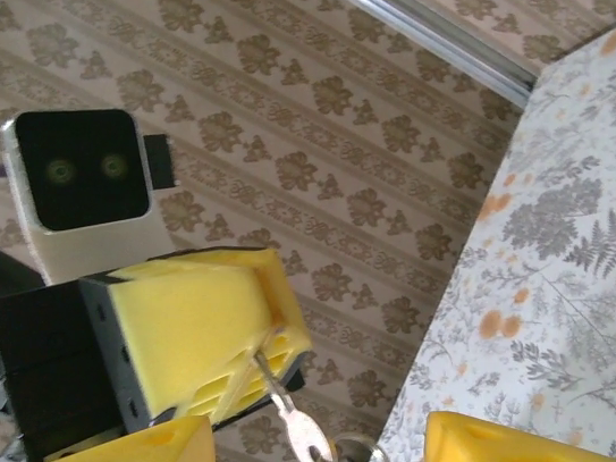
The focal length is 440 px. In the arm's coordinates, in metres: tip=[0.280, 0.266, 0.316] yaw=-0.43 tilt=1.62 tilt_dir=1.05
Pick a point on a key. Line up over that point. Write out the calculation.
Key: pixel (302, 422)
Spot straight below the gripper: right of the picture
Error right in the picture ≈ -0.005 m
Error up in the picture ≈ 0.009 m
Picture right, in the arm's axes = (cos(yaw), sin(yaw)) = (cos(-0.43), sin(-0.43)) = (0.909, -0.417)
Picture up, in the arm's axes = (-sin(yaw), cos(yaw)) = (0.417, 0.909)
Move = error right × picture right + error up × picture up = -0.005 × (0.909, -0.417) + 0.009 × (0.417, 0.909) = (-0.001, 0.010) m
New position = tip + move = (0.280, 0.266) + (-0.001, 0.010) = (0.279, 0.276) m
Length of the move = √((-0.001)² + 0.010²) = 0.010 m
Already lined up (within 0.02 m)? 0.010 < 0.02, so yes
